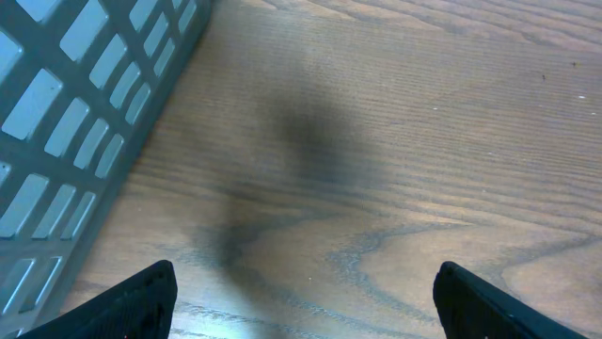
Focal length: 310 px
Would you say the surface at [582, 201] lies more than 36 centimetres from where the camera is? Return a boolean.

False

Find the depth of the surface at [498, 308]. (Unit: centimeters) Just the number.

6.5

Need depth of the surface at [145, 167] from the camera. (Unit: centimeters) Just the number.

22.1

